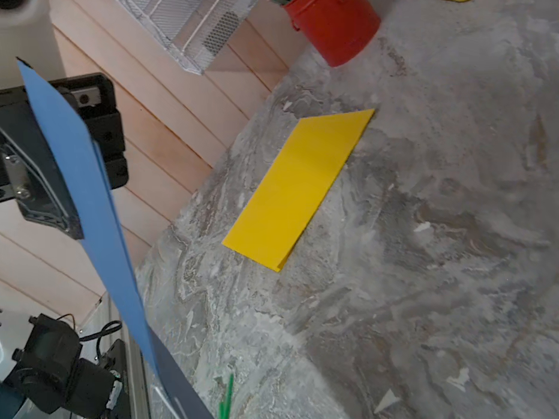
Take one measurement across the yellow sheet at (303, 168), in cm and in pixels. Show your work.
Real span ≈ 20.8 cm
Opposite edges: (250, 258), (337, 114)
Span in pixels = √((337 − 250)² + (258 − 114)²) = 168 px
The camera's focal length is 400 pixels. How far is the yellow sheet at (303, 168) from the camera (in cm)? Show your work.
Depth = focal length × real span / span in pixels = 400 × 20.8 / 168 = 49.5 cm
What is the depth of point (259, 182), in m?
0.597
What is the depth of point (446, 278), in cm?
28.8
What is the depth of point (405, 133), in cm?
40.4
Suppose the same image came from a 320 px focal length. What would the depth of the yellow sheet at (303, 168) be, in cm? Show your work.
Depth = focal length × real span / span in pixels = 320 × 20.8 / 168 = 39.6 cm
